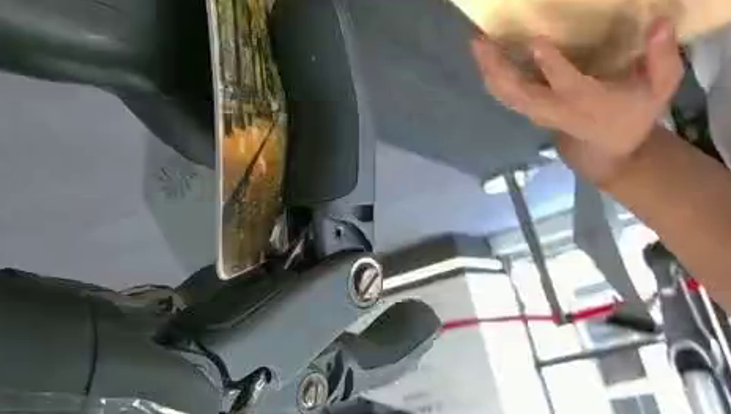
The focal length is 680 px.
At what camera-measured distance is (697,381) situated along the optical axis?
180.7cm

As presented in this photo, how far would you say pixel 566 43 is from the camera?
0.502 m

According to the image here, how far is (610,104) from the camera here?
1.678 feet

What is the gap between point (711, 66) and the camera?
0.845 metres

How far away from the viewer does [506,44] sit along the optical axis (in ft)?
1.565

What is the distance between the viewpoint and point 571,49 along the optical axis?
0.512 m

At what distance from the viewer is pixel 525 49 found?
19.34 inches
